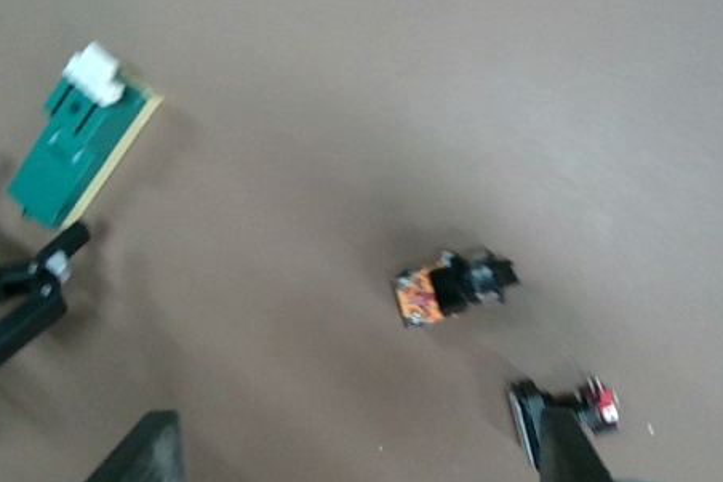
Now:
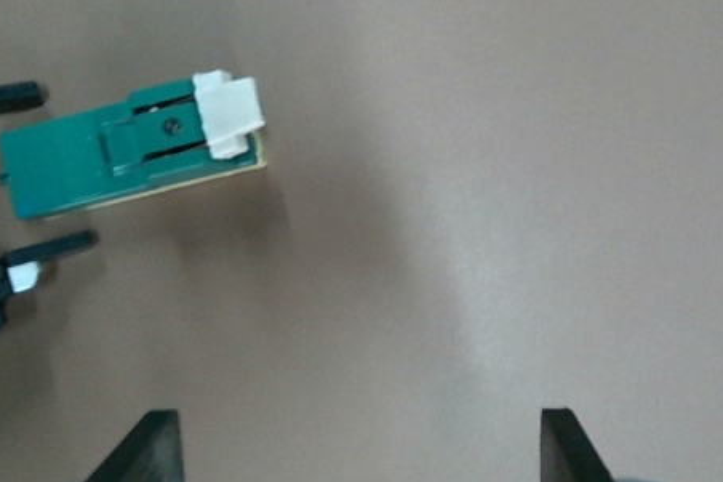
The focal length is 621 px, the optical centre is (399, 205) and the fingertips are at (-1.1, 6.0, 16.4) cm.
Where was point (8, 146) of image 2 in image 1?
[16, 192]
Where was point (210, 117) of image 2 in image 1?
[87, 84]
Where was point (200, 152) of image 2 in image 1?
[99, 108]
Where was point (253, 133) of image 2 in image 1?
[120, 73]
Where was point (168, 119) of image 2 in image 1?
[71, 104]
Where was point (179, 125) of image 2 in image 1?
[79, 104]
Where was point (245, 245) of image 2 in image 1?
[186, 155]
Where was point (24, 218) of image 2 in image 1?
[52, 225]
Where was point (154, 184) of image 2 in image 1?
[100, 152]
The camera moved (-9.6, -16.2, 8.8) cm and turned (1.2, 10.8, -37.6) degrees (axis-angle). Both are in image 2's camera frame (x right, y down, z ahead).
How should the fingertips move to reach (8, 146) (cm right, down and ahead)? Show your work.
Same point in image 1: (16, 192)
Lens distortion: small
Corrected for the turn = (16, 192) rotated by (-1.2, -10.8, 37.6) degrees = (-57, -99)
Disparity in y = -99 − 146 = -245 px
Pixels from centre = -99 − 205 = -304 px
Depth = (focal length × move down − pixels from centre × move ahead) ÷ disparity = (621 × (-16.2) − (-304) × 8.8) ÷ (-245) = (-10060.2 − (-2675.2)) ÷ (-245) = -7385 ÷ (-245) = 30.1 cm
Right of the camera ≈ -19.2 cm
Down from the camera ≈ -2.9 cm
Offset = (right, down, depth) − fingertips = (-19.2, -2.9, 30.1) − (-1.1, 6.0, 16.4) = (-18.1, -8.9, 13.7) cm
Between the fingers? no
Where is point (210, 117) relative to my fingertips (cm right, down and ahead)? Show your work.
Same point in image 1: (87, 84)
Lens distortion: small
Corrected for the turn = (87, 84) rotated by (-1.2, -10.8, 37.6) degrees = (91, -135)
Disparity in y = -135 − 117 = -252 px
Pixels from centre = -135 − 205 = -340 px
Depth = (focal length × move down − pixels from centre × move ahead) ÷ disparity = (621 × (-16.2) − (-340) × 8.8) ÷ (-252) = (-10060.2 − (-2992)) ÷ (-252) = -7068.2 ÷ (-252) = 28.0 cm
Right of the camera = (x − centre x) × depth ÷ focal length = (210 − 399) × 28.0 ÷ 621 = -8.5 cm
Down from the camera = (y − centre y) × depth ÷ focal length = (117 − 205) × 28.0 ÷ 621 = -4.0 cm
Offset = (right, down, depth) − fingertips = (-8.5, -4.0, 28.0) − (-1.1, 6.0, 16.4) = (-7.4, -10.0, 11.6) cm
Between the fingers? no
